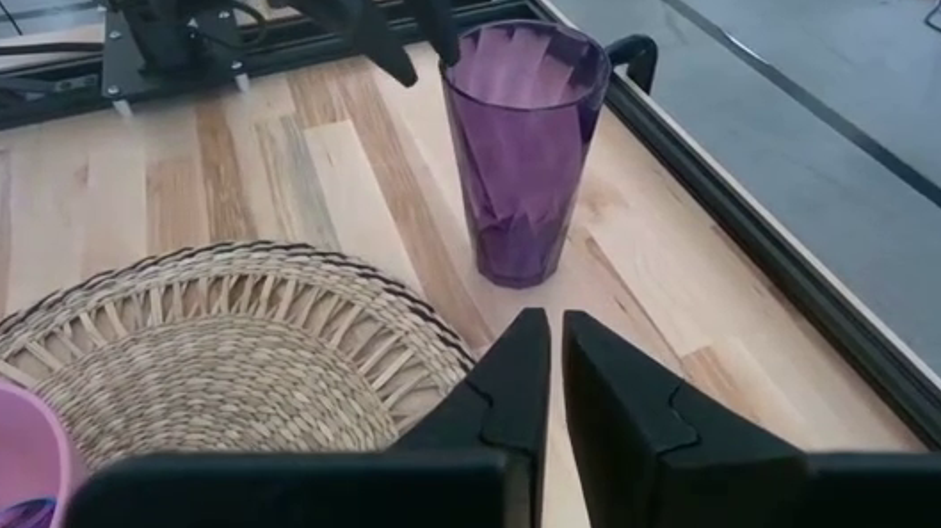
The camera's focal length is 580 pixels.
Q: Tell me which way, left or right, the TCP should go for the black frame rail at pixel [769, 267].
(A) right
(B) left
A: (A)
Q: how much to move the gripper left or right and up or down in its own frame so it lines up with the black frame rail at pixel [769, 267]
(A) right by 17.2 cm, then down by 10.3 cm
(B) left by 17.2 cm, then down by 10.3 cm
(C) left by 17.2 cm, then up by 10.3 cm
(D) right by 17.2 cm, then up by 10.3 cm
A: (A)
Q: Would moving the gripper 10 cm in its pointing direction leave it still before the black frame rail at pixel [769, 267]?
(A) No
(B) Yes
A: (B)
